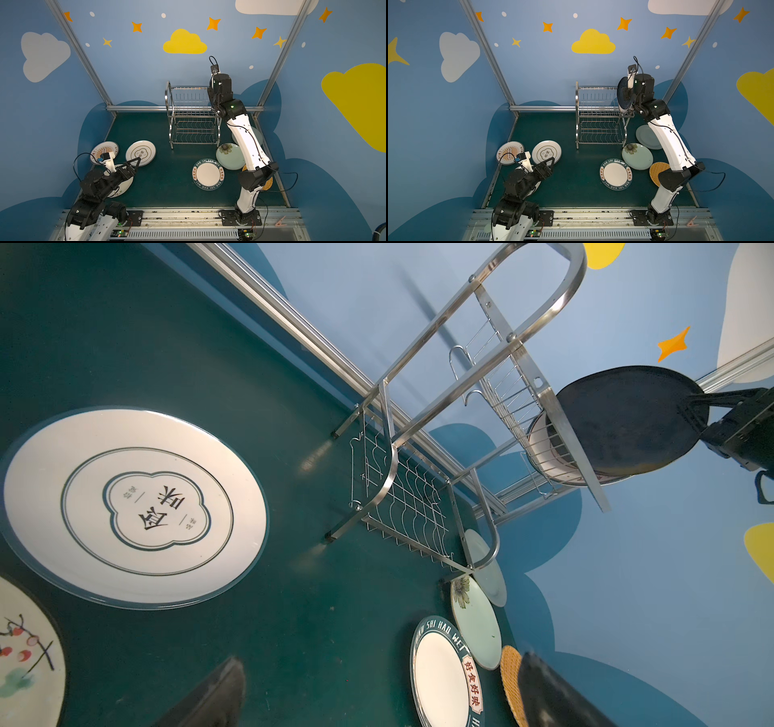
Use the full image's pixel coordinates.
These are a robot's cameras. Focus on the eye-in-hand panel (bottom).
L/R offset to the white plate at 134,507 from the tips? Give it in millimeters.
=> left by 229 mm
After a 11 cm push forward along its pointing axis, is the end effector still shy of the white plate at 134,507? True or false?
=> true
